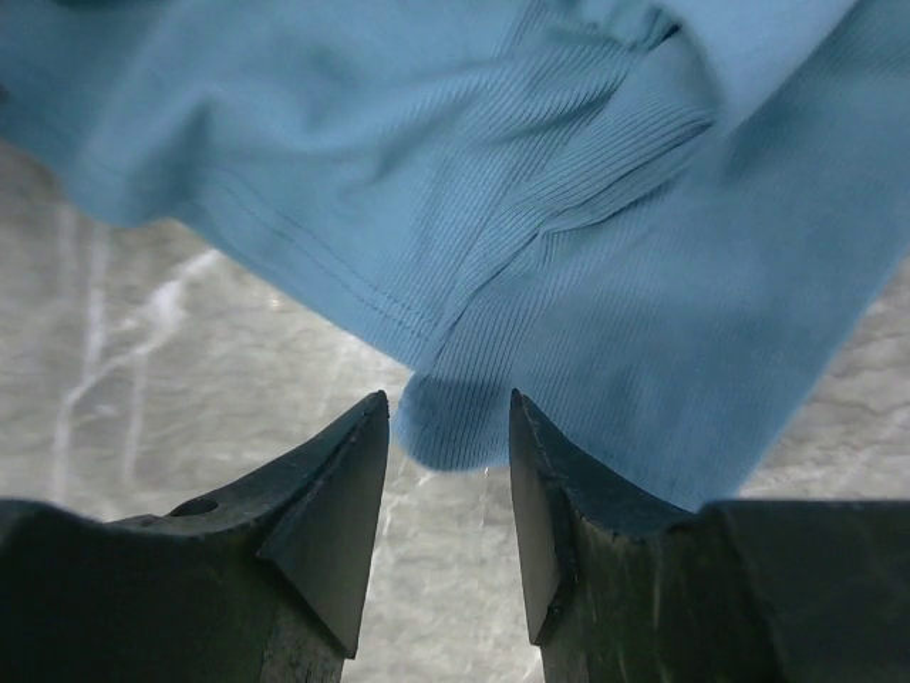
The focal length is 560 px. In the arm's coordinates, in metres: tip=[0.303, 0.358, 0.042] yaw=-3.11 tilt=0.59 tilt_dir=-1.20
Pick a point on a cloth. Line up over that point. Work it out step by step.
Cloth: pixel (627, 212)
Where the gripper would land: (462, 381)
Offset right in the image ≈ 0.044 m
Offset up in the image ≈ 0.050 m
Image right, in the arm's axes = (cos(yaw), sin(yaw)) = (cos(-3.11), sin(-3.11)) = (-1.000, -0.032)
Image up, in the arm's axes = (-sin(yaw), cos(yaw)) = (0.032, -1.000)
Move = offset right × image right + offset up × image up = 0.044 × (-1.000, -0.032) + 0.050 × (0.032, -1.000) = (-0.042, -0.051) m
Target = tip + move = (0.303, 0.358) + (-0.042, -0.051) = (0.261, 0.307) m
Distance to move = √((-0.042)² + (-0.051)²) = 0.066 m
Lined up to begin with (within 0.02 m)? 0.066 ≥ 0.02, so no
